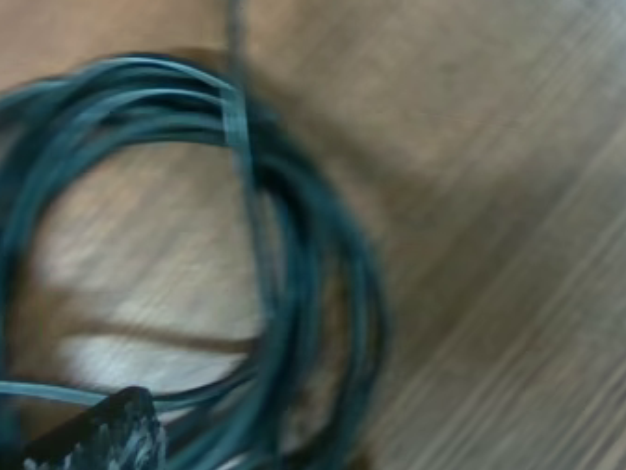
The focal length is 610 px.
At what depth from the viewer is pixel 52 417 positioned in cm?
15.8

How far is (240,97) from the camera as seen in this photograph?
0.156 metres

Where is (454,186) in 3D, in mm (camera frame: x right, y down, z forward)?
(35, -12, 146)

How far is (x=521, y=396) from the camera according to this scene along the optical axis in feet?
0.460

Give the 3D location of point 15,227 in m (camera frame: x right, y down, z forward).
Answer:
(-0.072, -0.002, 0.162)

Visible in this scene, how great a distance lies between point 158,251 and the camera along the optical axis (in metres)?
0.157

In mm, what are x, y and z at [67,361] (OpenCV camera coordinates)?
(-59, 31, 158)

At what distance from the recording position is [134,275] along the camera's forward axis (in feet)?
0.516

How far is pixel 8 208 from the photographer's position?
0.162 meters

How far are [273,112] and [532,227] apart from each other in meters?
0.071

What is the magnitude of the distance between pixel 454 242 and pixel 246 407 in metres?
0.064

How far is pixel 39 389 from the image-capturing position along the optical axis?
6.25 inches

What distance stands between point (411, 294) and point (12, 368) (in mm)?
99

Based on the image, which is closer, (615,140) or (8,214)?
(615,140)

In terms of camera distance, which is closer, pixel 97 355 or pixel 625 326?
pixel 625 326

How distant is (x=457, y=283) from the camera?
145 millimetres

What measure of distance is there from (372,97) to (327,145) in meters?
0.017

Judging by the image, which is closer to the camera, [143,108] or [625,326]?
[625,326]

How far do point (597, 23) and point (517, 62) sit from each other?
2.3cm

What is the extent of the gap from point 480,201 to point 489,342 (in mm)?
34

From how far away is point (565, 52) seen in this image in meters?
0.144
